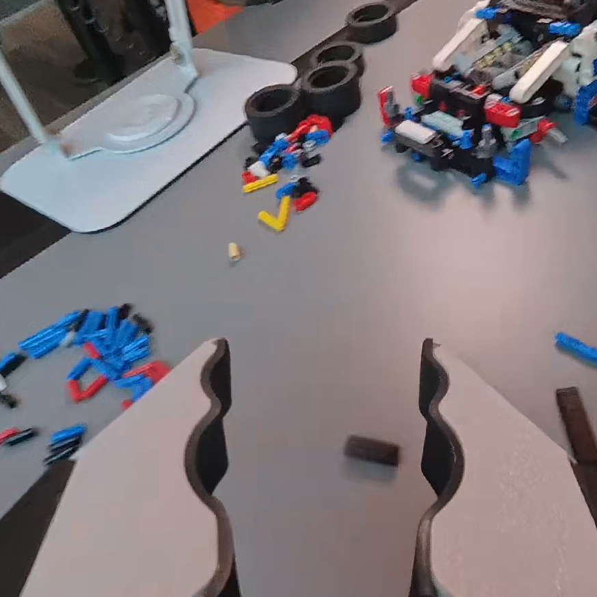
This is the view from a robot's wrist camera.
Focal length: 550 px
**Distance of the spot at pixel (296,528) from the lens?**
21.3cm

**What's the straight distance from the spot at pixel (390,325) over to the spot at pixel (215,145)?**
23.7cm

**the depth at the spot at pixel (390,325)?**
27.7cm

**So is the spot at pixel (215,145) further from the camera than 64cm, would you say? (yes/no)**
no

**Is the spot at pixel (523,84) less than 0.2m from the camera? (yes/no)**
no

